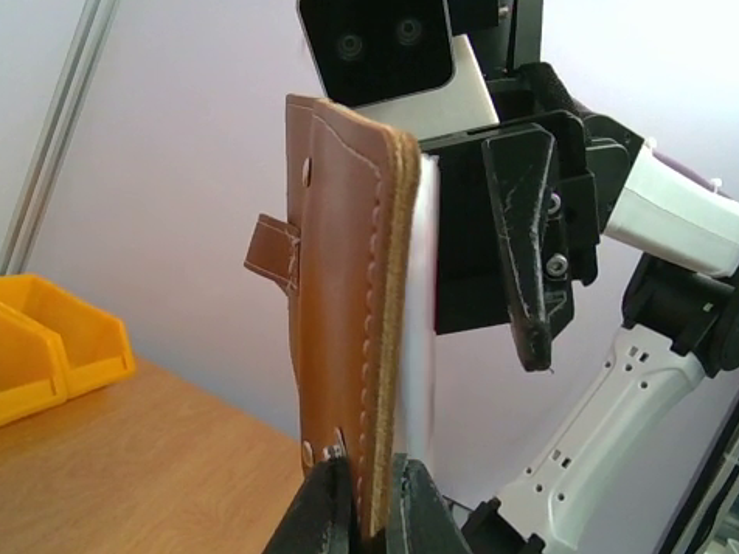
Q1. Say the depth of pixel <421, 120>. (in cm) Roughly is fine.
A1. 20cm.

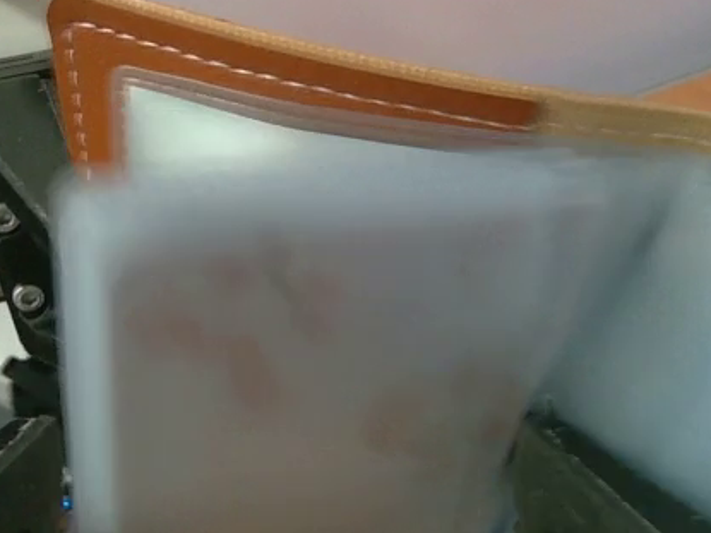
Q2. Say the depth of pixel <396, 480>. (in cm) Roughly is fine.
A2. 10cm.

